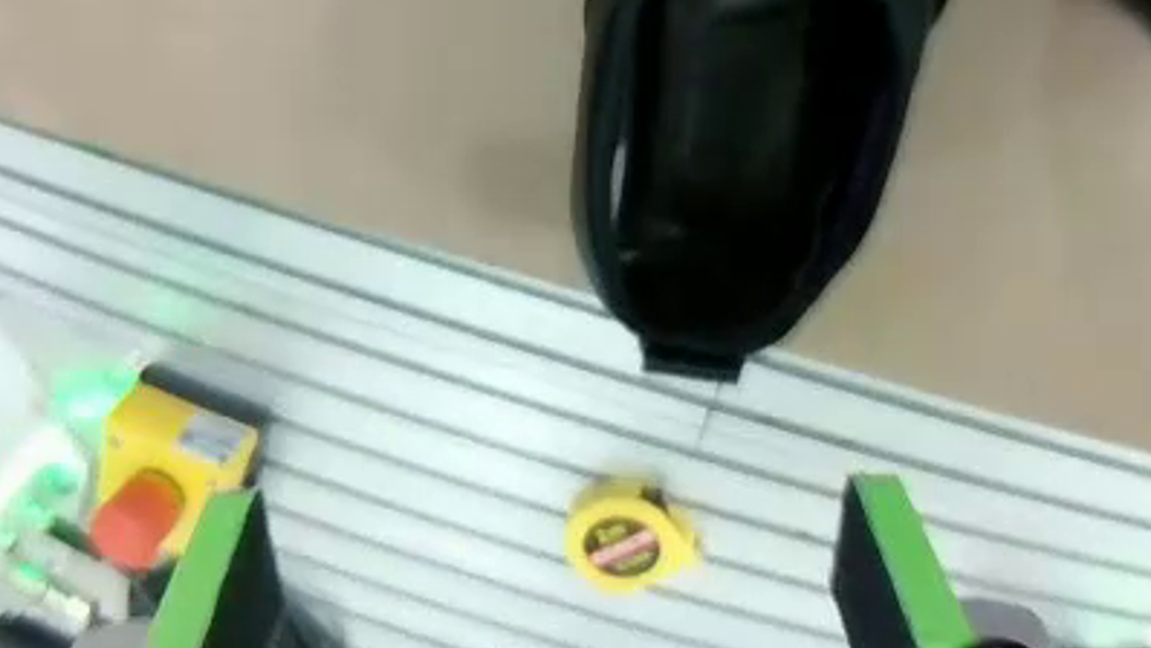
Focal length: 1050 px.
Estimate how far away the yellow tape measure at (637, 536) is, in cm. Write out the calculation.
Physical span ≈ 6.4 cm
Endpoints: (568, 536), (695, 536)
Apparent span = 695 − 568 = 127 px
Distance from the camera = focal length × physical span ÷ apparent span = 1050 × 6.4 ÷ 127 = 52.9 cm
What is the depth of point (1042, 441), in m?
0.474
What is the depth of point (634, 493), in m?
0.505
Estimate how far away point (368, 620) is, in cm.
59.1
